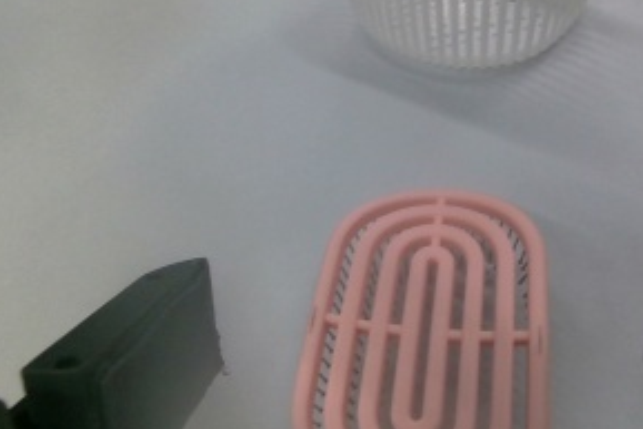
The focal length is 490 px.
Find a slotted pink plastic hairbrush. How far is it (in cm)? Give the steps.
Location: (421, 403)
Edges: (303, 352), (546, 352)
Size in the image = 546 - 303 = 243 px
True size ≈ 7.5 cm
Distance = focal length · true size / size in the image = 490 · 7.5 / 243 = 15.1 cm
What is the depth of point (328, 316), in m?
0.16
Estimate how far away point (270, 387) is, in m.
0.18
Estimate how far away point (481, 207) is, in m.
0.17
